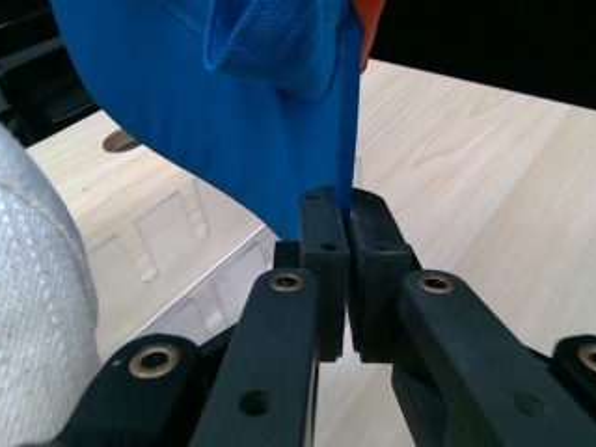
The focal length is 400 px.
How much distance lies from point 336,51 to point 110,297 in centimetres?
17.6

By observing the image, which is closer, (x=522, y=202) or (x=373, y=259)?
(x=373, y=259)

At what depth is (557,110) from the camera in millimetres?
345

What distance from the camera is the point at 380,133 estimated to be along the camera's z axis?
353 millimetres

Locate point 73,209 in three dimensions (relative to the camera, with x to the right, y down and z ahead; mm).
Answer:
(-182, -11, 333)

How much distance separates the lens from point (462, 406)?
0.053 m

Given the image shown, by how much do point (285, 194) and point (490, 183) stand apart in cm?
19.3

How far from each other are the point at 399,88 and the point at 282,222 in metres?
0.292

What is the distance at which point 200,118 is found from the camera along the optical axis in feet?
0.565

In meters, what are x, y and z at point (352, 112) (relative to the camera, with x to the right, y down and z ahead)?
(0.013, -0.026, 0.095)

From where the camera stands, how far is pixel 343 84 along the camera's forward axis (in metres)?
0.094

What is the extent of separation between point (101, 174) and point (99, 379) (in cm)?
34.5

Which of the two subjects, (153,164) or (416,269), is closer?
(416,269)

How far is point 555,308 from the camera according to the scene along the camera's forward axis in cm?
21.3

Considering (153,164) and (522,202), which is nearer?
(522,202)

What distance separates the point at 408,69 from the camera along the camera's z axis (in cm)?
43.4

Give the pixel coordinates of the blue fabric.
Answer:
[226, 120]

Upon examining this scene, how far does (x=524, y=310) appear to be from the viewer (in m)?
0.215
